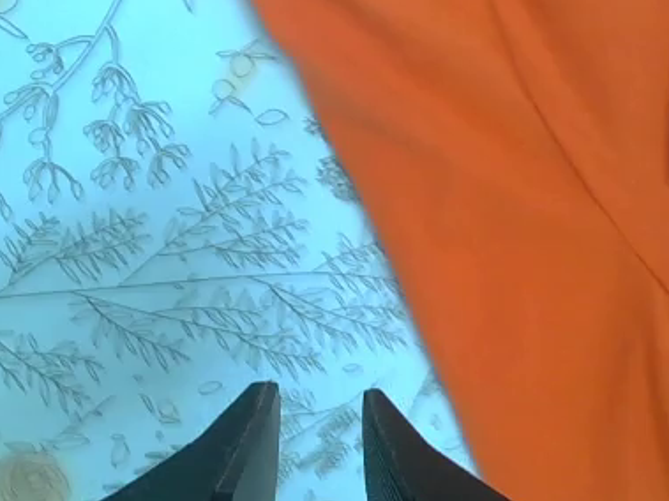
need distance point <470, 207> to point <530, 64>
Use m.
0.044 m
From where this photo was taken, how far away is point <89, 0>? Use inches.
8.3 in
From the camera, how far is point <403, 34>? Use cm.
20.5 cm
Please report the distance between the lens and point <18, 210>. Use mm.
216 mm
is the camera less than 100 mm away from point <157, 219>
no
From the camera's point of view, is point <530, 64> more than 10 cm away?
yes
